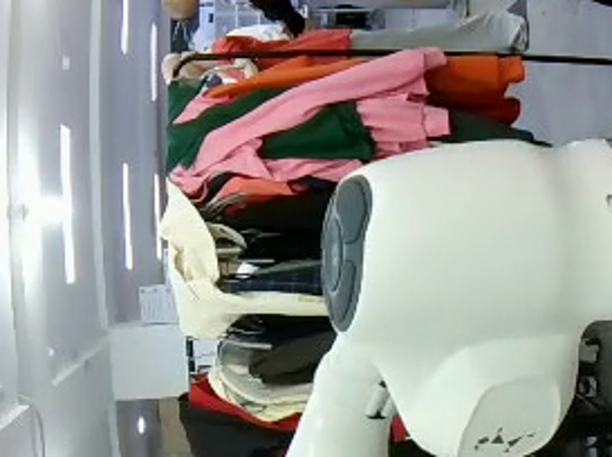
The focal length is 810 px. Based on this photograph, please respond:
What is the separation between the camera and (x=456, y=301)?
33.2 cm

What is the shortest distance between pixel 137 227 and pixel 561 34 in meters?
3.497

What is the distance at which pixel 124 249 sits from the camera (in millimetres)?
5599

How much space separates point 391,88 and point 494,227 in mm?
1543

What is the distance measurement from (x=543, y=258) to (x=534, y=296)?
18mm

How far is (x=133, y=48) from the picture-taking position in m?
5.702

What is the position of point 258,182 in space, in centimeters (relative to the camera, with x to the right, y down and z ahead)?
(-11.0, -10.7, 187.6)

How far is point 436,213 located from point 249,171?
155.6cm

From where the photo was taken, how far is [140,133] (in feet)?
19.243

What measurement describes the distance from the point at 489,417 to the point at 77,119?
4963 mm

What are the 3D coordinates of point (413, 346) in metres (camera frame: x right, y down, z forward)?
(0.046, 0.051, 0.349)

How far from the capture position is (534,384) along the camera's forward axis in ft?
1.175

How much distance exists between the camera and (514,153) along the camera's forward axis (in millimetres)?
340

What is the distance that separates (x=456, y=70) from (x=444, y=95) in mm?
65

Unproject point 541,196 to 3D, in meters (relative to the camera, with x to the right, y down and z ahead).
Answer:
(0.097, -0.015, 0.328)

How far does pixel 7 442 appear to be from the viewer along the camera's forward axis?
3.816 meters

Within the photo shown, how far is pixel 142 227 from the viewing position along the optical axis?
18.952 ft

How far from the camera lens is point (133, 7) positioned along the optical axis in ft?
18.547
